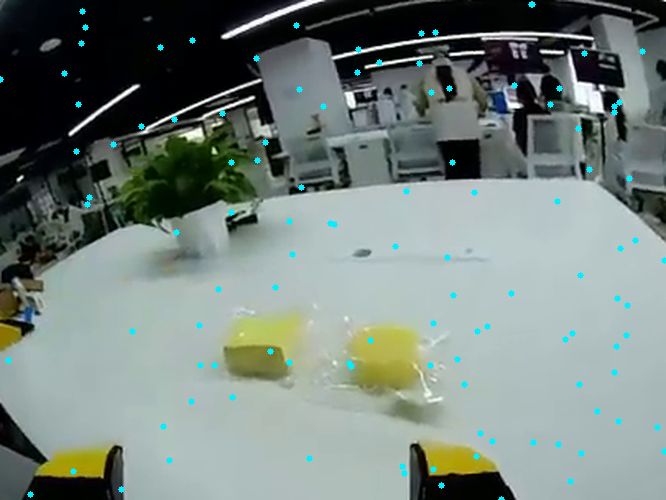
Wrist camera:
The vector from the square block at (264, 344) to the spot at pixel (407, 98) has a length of 6.13 meters.
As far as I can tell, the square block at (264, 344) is 0.39 meters from the camera.
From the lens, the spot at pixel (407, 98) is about 5.65 meters away.
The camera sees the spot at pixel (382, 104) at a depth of 5.48 meters.
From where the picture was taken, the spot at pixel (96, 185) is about 4.95 meters away.
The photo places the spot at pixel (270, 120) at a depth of 5.72 meters.
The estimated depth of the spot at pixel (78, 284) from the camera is 0.98 meters.
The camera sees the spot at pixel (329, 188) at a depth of 3.53 meters.
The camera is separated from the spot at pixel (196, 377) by 0.41 meters.
